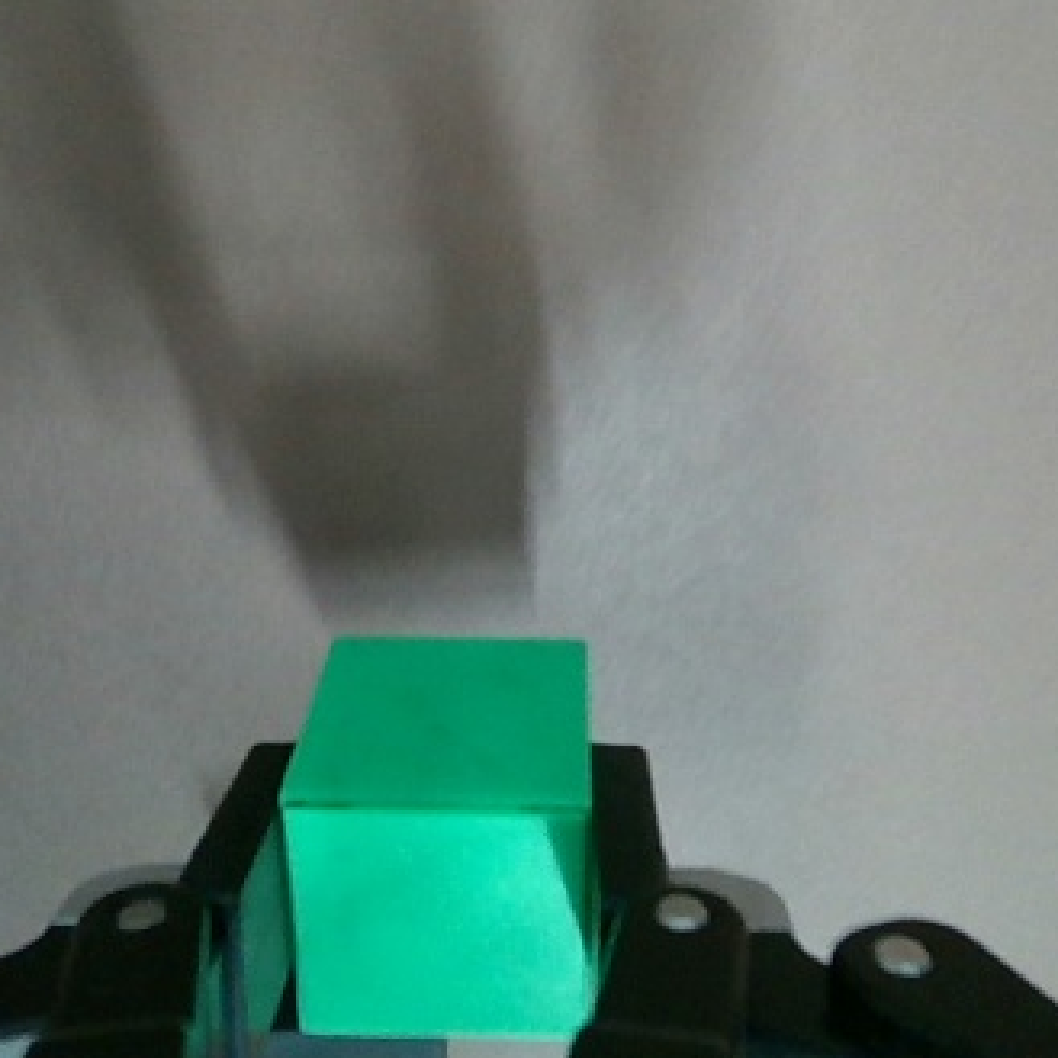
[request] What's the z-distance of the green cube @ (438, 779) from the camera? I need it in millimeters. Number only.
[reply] 133
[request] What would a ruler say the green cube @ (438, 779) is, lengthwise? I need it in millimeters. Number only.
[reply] 45
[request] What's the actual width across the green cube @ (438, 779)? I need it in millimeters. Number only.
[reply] 32
